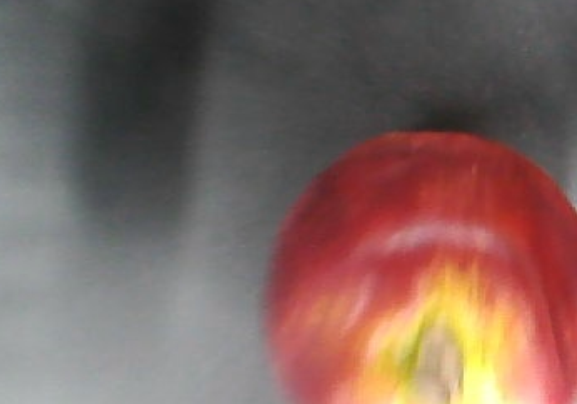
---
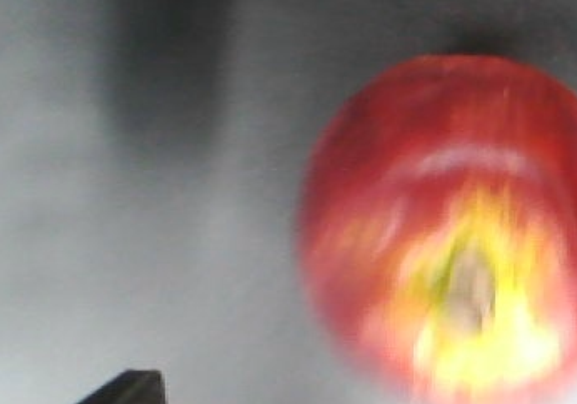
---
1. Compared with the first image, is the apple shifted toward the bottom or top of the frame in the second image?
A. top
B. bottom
A. top
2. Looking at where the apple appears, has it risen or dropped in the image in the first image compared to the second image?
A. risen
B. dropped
B. dropped
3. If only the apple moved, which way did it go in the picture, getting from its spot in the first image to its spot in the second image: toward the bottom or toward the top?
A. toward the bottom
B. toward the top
B. toward the top
